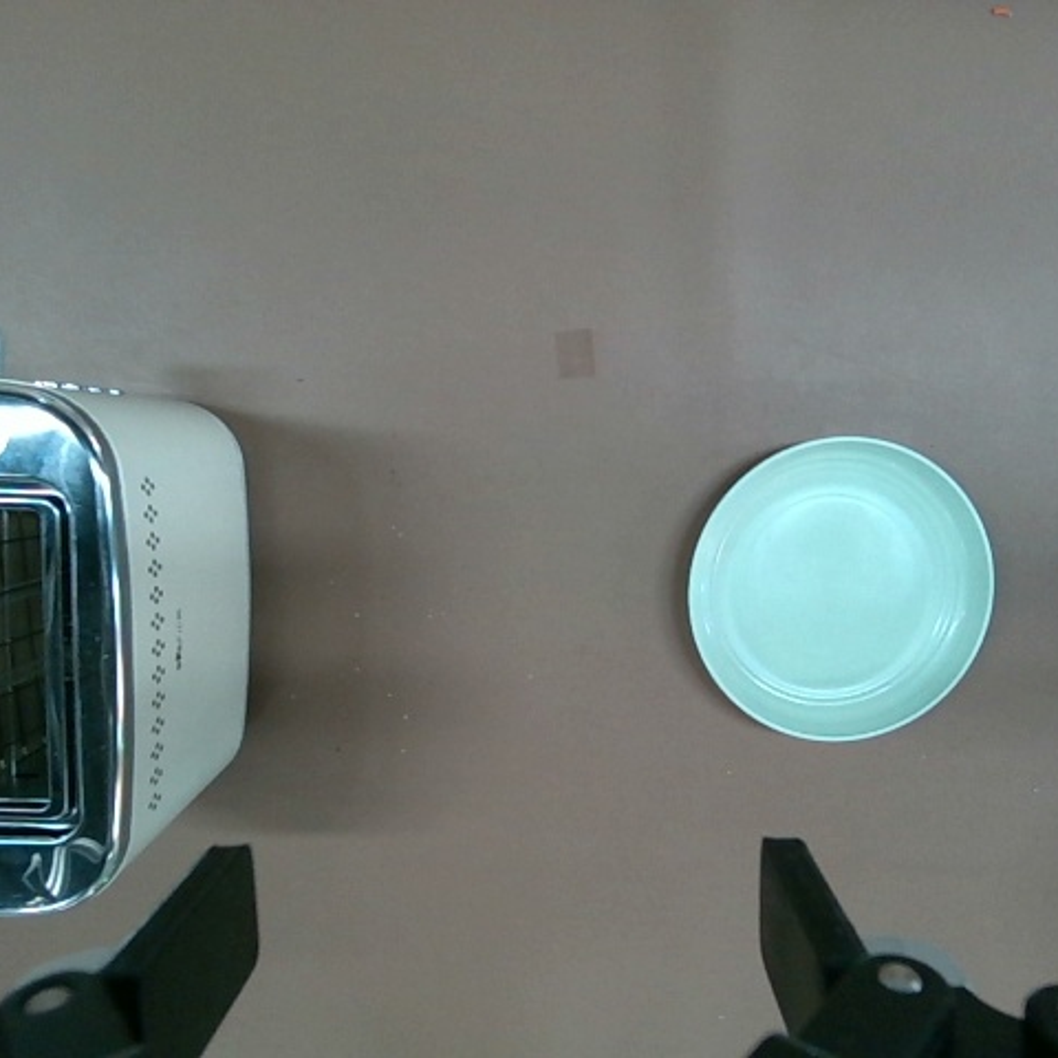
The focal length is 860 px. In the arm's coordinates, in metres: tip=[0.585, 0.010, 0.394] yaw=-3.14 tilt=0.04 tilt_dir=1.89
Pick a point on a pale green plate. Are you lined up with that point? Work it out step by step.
Pale green plate: pixel (840, 585)
Where the gripper would land: (544, 557)
Gap right in the picture ≈ 0.195 m
Gap up in the picture ≈ -0.021 m
Picture right, in the arm's axes = (cos(yaw), sin(yaw)) = (cos(-3.14), sin(-3.14)) = (-1.000, -0.002)
Picture up, in the arm's axes = (-sin(yaw), cos(yaw)) = (0.002, -1.000)
Move = gap right × picture right + gap up × picture up = 0.195 × (-1.000, -0.002) + (-0.021) × (0.002, -1.000) = (-0.195, 0.021) m
Target = tip + move = (0.585, 0.010) + (-0.195, 0.021) = (0.390, 0.031) m
Length of the move = √((-0.195)² + 0.021²) = 0.196 m
Lined up (within 0.02 m)? 0.196 ≥ 0.02, so no
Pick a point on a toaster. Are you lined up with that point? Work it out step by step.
Toaster: pixel (120, 618)
Where the gripper would land: (544, 557)
Gap right in the picture ≈ -0.190 m
Gap up in the picture ≈ 0.001 m
Picture right, in the arm's axes = (cos(yaw), sin(yaw)) = (cos(-3.14), sin(-3.14)) = (-1.000, -0.002)
Picture up, in the arm's axes = (-sin(yaw), cos(yaw)) = (0.002, -1.000)
Move = gap right × picture right + gap up × picture up = -0.190 × (-1.000, -0.002) + 0.001 × (0.002, -1.000) = (0.190, -0.001) m
Target = tip + move = (0.585, 0.010) + (0.190, -0.001) = (0.775, 0.009) m
Length of the move = √(0.190² + (-0.001)²) = 0.190 m
Lined up (within 0.02 m)? 0.190 ≥ 0.02, so no
